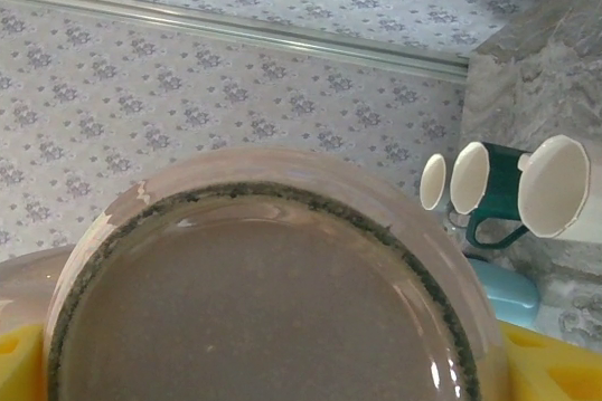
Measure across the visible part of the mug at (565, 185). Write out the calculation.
Actual size ≈ 8.2 cm
Edges: (565, 135), (565, 239)
Size in the image = 239 - 135 = 104 px
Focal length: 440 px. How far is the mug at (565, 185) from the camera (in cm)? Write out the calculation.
Depth = focal length · actual size / size in the image = 440 · 8.2 / 104 = 34.7 cm
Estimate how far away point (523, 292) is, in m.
0.500
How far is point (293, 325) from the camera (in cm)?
7.4
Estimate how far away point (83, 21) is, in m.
0.851
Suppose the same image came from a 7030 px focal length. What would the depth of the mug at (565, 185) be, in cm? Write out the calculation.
Depth = focal length · actual size / size in the image = 7030 · 8.2 / 104 = 554.3 cm
